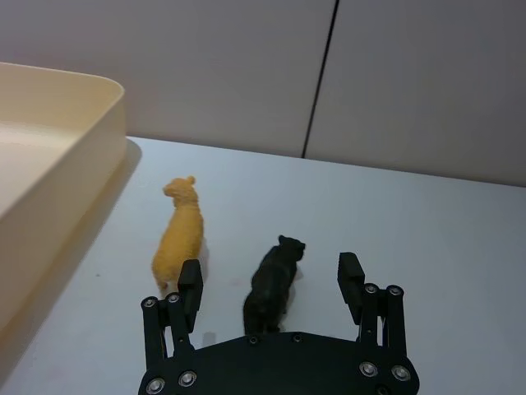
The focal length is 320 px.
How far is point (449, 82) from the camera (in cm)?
40.1
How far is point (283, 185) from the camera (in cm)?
39.4
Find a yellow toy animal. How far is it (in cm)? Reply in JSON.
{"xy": [179, 246], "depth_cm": 21.7}
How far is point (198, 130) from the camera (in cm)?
43.3
